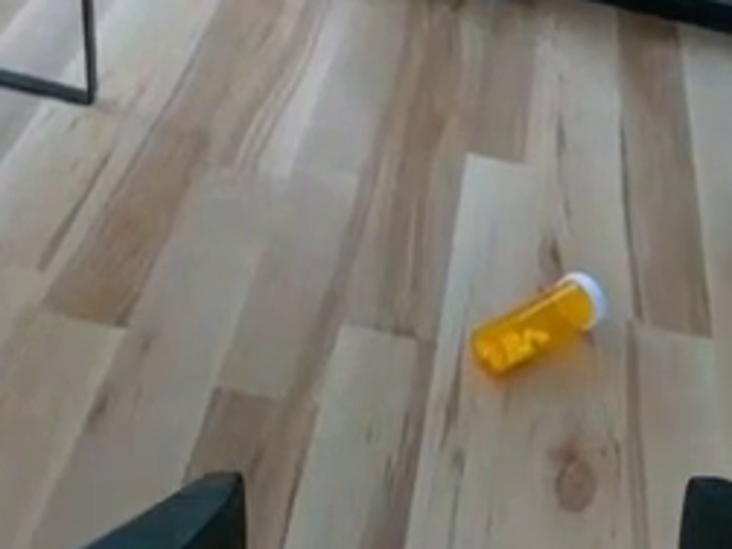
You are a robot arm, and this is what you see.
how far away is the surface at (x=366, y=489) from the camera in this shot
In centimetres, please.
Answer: 36.4 centimetres.
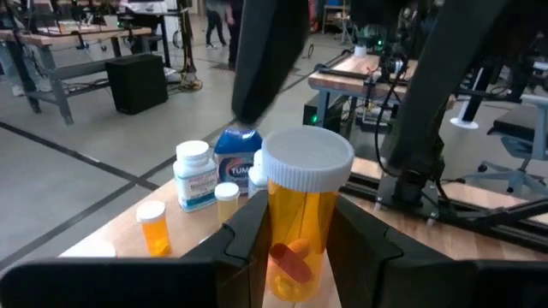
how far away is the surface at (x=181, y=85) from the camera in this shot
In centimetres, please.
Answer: 398.3 centimetres.
